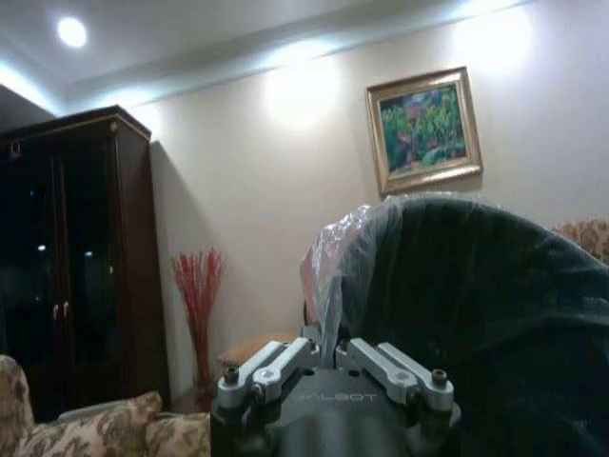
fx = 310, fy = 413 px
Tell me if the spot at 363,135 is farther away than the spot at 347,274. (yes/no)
Yes
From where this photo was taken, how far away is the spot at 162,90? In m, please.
Approx. 2.57 m
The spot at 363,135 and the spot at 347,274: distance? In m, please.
Approx. 2.29 m
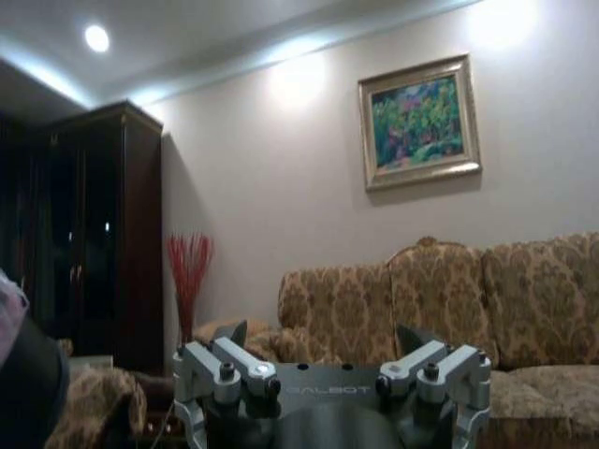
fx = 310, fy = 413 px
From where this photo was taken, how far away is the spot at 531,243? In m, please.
Approx. 1.69 m
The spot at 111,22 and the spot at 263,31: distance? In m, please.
Approx. 1.18 m
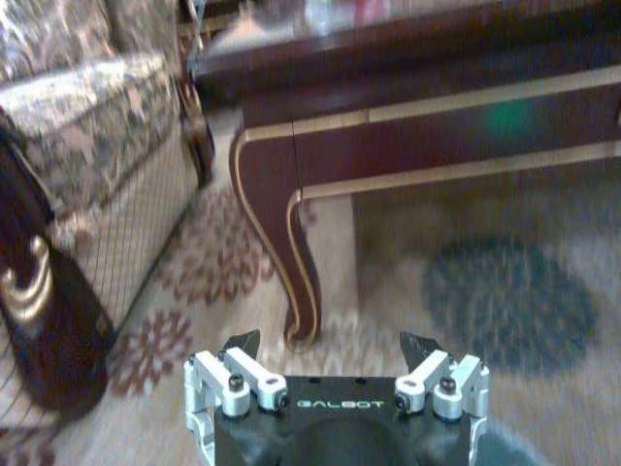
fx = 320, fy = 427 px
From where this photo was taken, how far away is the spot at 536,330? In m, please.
Approx. 0.67 m
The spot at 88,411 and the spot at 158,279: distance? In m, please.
Approx. 0.35 m
